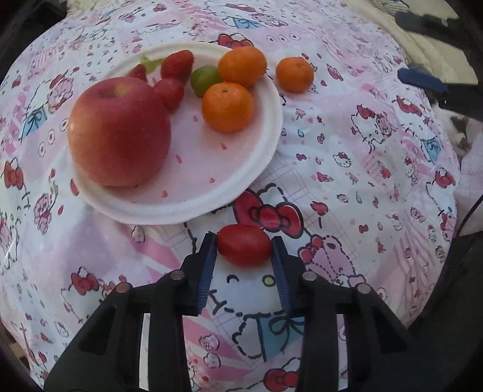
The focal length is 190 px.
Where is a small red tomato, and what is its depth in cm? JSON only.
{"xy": [245, 245], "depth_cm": 10.9}
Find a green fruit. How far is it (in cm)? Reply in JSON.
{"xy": [205, 77], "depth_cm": 14.6}
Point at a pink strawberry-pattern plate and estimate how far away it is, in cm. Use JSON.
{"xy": [208, 168], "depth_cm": 14.7}
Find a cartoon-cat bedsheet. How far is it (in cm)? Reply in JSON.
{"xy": [356, 188], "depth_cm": 14.6}
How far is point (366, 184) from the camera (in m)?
0.15
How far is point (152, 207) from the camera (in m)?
0.12
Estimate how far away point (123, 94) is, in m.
0.08
